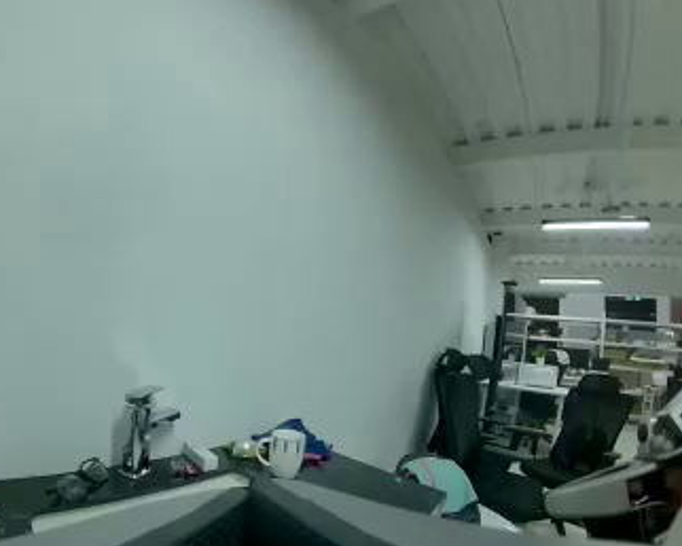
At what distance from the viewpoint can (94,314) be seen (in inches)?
18.15

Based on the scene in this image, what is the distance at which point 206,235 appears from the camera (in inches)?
27.71

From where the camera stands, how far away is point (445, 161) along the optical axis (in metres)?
2.735

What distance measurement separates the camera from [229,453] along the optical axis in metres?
0.649

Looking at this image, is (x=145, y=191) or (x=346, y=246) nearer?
(x=145, y=191)

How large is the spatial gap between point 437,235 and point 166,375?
2.113 meters

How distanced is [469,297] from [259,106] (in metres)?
2.971

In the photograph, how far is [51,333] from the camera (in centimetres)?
39.0

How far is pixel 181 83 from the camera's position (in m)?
0.652

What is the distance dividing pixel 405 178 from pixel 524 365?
2.975 meters

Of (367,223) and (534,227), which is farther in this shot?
(534,227)

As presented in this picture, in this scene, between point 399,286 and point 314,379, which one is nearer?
point 314,379

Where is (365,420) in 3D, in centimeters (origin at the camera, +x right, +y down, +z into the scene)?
(13.3, 65.5, 137.4)

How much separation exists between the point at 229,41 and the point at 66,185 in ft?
2.111

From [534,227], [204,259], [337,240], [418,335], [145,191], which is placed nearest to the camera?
[145,191]

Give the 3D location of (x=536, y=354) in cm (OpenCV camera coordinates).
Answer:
(241.7, 89.2, 374.2)

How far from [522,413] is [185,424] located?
458.7 centimetres

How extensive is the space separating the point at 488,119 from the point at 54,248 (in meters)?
2.898

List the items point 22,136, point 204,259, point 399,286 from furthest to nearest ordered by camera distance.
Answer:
point 399,286
point 204,259
point 22,136

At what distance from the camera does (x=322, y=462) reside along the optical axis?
697mm

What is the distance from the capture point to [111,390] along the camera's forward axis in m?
0.473

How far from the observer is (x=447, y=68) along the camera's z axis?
6.558 feet

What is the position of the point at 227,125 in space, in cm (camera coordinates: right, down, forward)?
(-27.3, -39.2, 77.7)
